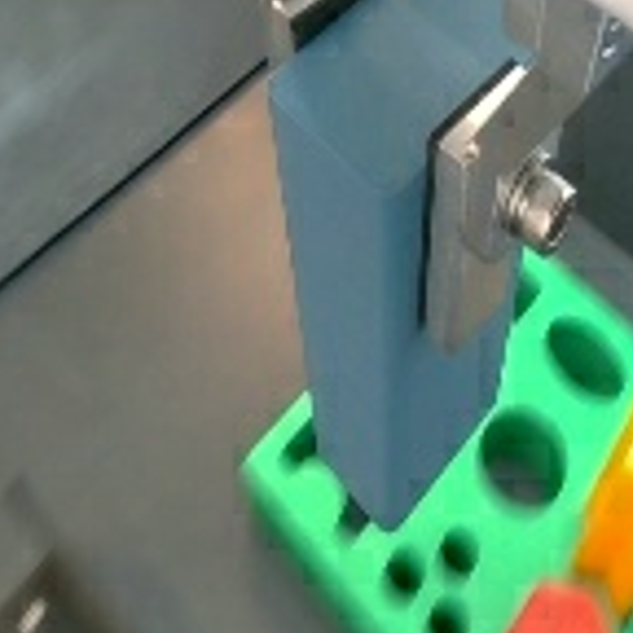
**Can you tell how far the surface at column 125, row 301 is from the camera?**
approx. 20.9in

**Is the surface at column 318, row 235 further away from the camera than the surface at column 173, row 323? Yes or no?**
no

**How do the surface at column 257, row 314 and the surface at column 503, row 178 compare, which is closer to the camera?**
the surface at column 503, row 178

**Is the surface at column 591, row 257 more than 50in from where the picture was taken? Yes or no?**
no

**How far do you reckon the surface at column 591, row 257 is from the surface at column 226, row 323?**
approx. 11.3in

